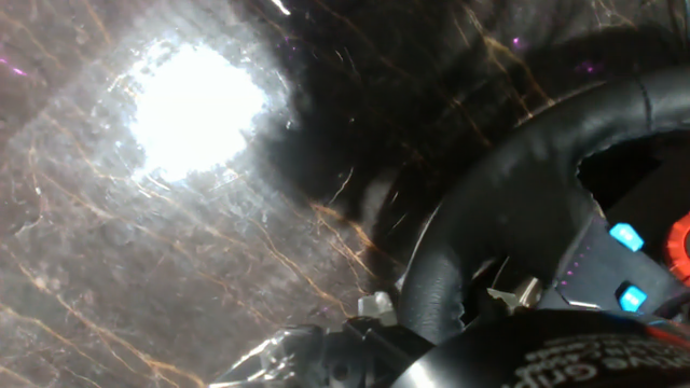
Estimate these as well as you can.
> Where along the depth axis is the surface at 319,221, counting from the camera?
0.311 m
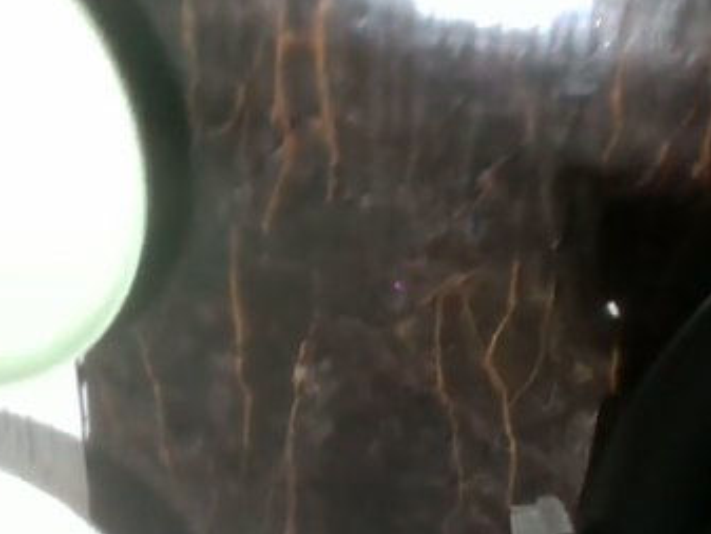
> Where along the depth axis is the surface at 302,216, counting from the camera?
0.355 m
